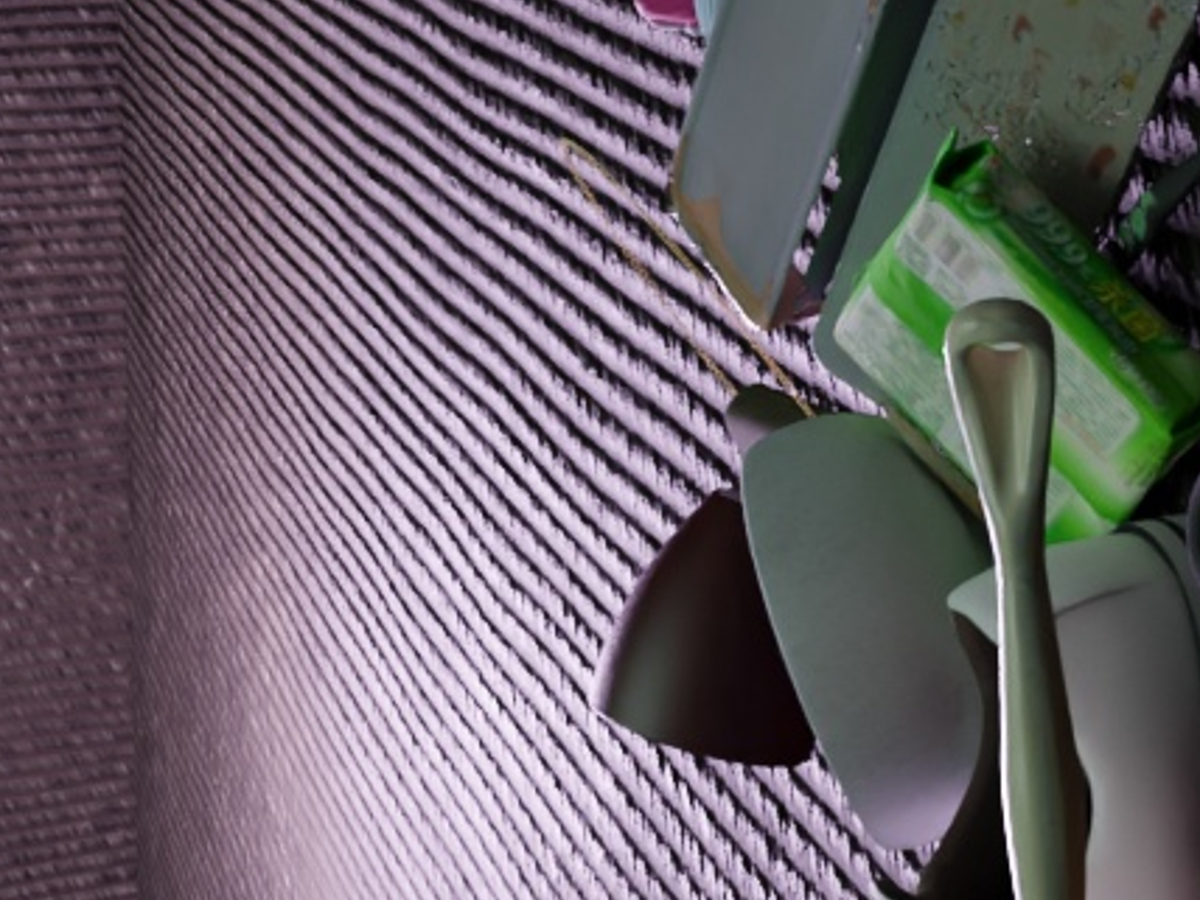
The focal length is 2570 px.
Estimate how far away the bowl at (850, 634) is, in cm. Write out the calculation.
Edges: (803, 420), (935, 851)
Actual size ~ 14.0 cm
Size in pixels = sqrt((935 - 803)**2 + (851 - 420)**2) = 451 px
Distance from the camera = focal length * actual size / size in pixels = 2570 * 14.0 / 451 = 79.8 cm
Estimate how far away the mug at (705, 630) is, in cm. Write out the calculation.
Edges: (710, 495), (712, 760)
Actual size ~ 10.1 cm
Size in pixels = sqrt((712 - 710)**2 + (760 - 495)**2) = 265 px
Distance from the camera = focal length * actual size / size in pixels = 2570 * 10.1 / 265 = 98.0 cm
